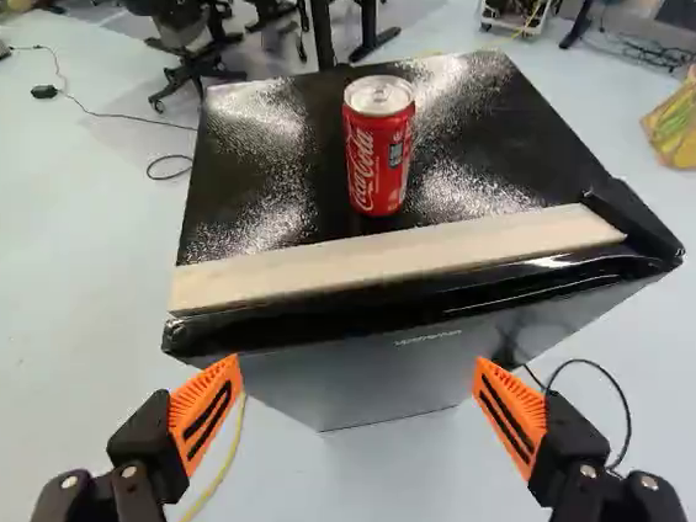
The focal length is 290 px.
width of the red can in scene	6 cm
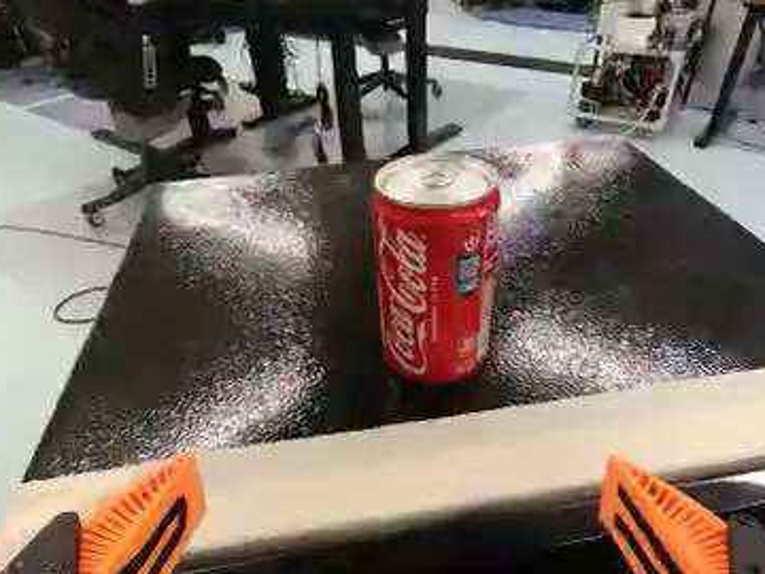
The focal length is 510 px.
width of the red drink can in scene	6 cm
